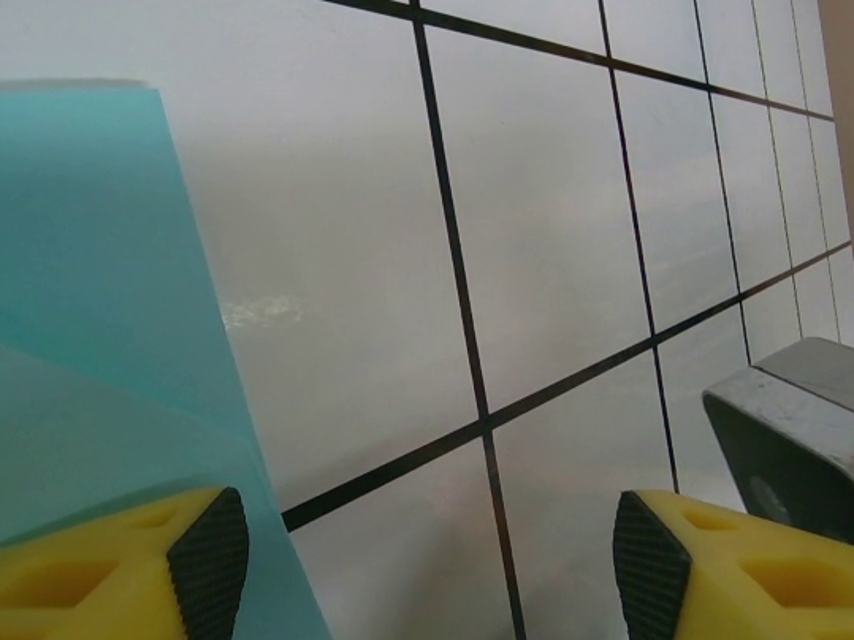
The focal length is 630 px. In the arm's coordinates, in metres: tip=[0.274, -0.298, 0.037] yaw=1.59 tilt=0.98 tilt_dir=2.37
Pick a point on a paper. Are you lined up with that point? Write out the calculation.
Paper: pixel (61, 304)
Where the gripper would land if it went straight down: (306, 495)
Gap right in the picture ~ -0.043 m
Gap up in the picture ~ 0.031 m
Picture right, in the arm's axes = (cos(yaw), sin(yaw)) = (cos(1.59), sin(1.59)) = (-0.019, 1.000)
Picture up, in the arm's axes = (-sin(yaw), cos(yaw)) = (-1.000, -0.019)
Move = gap right * picture right + gap up * picture up = -0.043 * (-0.019, 1.000) + 0.031 * (-1.000, -0.019) = (-0.030, -0.044) m
New position = tip + move = (0.274, -0.298) + (-0.030, -0.044) = (0.244, -0.342) m
Distance to move = sqrt((-0.030)**2 + (-0.044)**2) = 0.053 m
Lined up (within 0.02 m)? 0.053 >= 0.02, so no
